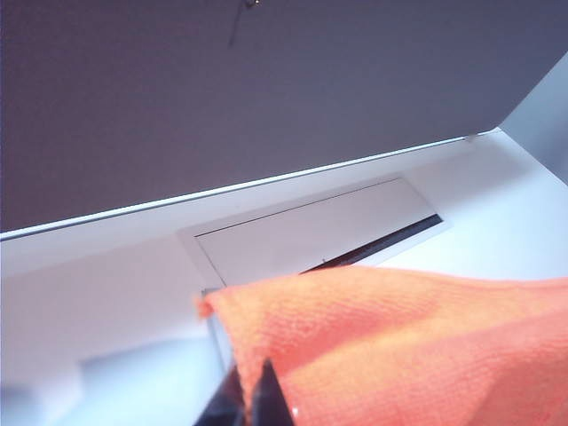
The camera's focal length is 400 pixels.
Quick one: depth of the surface at (x=183, y=22)?
[A] 52 centimeters
[B] 25 centimeters

[B] 25 centimeters

Say which is more distant from the camera: the surface at (x=336, y=216) or the surface at (x=123, y=207).
[A] the surface at (x=123, y=207)
[B] the surface at (x=336, y=216)

[B] the surface at (x=336, y=216)

Please tell me the depth of the surface at (x=504, y=128) as seen from the camera.
[A] 122 centimeters
[B] 211 centimeters
[C] 367 centimeters

[A] 122 centimeters

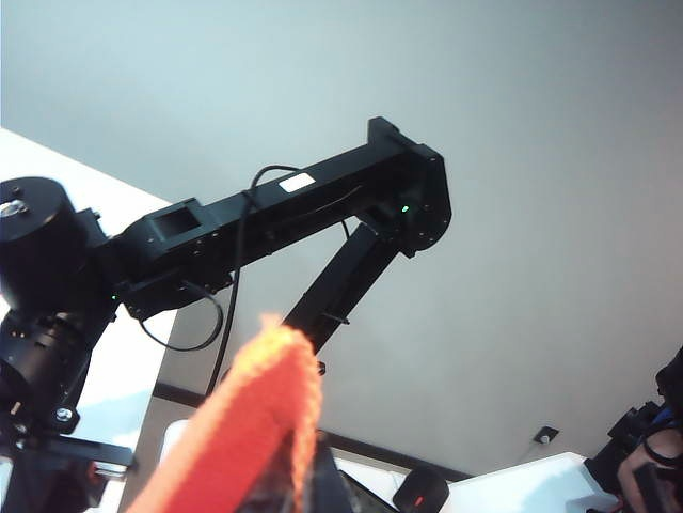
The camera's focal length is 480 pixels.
Quick one: depth of the surface at (x=556, y=48)?
[A] 39 centimeters
[B] 85 centimeters
[C] 126 centimeters
[D] 57 centimeters

[C] 126 centimeters

Say which is more distant from the camera: the surface at (x=121, y=461) or the surface at (x=461, y=65).
[A] the surface at (x=121, y=461)
[B] the surface at (x=461, y=65)

[B] the surface at (x=461, y=65)

Please tell me the depth of the surface at (x=552, y=362) as seen from the camera.
[A] 18 centimeters
[B] 39 centimeters
[C] 178 centimeters
[D] 83 centimeters

[C] 178 centimeters

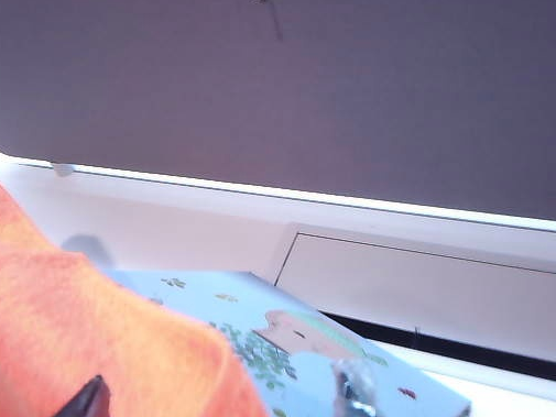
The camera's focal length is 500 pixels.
Quick one: depth of the surface at (x=172, y=50)?
[A] 82 centimeters
[B] 41 centimeters

[B] 41 centimeters

Say which is more distant from the camera: the surface at (x=89, y=388) or the surface at (x=449, y=114).
[A] the surface at (x=89, y=388)
[B] the surface at (x=449, y=114)

[B] the surface at (x=449, y=114)

Please tell me the depth of the surface at (x=398, y=143) as seen from the camera.
[A] 59 centimeters
[B] 41 centimeters

[B] 41 centimeters

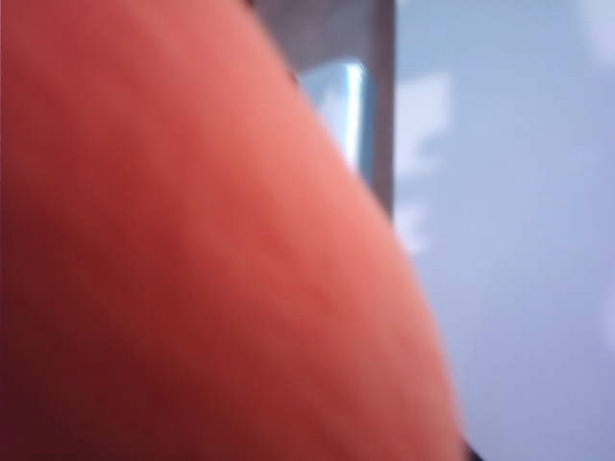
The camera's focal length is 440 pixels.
Quick one: depth of the surface at (x=498, y=174)?
[A] 20 centimeters
[B] 32 centimeters

[A] 20 centimeters

Say which is more distant from the camera: the surface at (x=420, y=209) or the surface at (x=560, y=168).
[A] the surface at (x=560, y=168)
[B] the surface at (x=420, y=209)

[B] the surface at (x=420, y=209)

Please tell me the depth of the surface at (x=527, y=46) as seen from the camera.
[A] 23 centimeters
[B] 50 centimeters

[A] 23 centimeters

